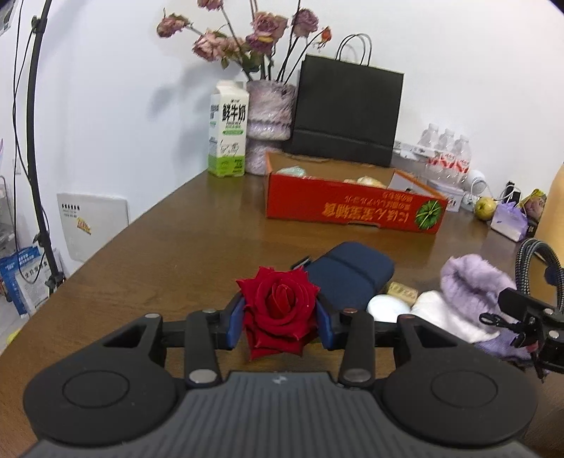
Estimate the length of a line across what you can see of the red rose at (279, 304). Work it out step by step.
Real span ≈ 4.5 cm
Edge pixels: (276, 270), (284, 352)
Span in the image = sqrt((284 - 276)^2 + (352 - 270)^2) = 82 px
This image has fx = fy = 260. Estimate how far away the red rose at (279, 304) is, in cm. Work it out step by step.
Depth = focal length * real span / span in the image = 260 * 4.5 / 82 = 14.3 cm
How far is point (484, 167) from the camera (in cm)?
67.2
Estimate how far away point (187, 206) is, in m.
0.410
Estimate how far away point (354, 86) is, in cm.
54.0
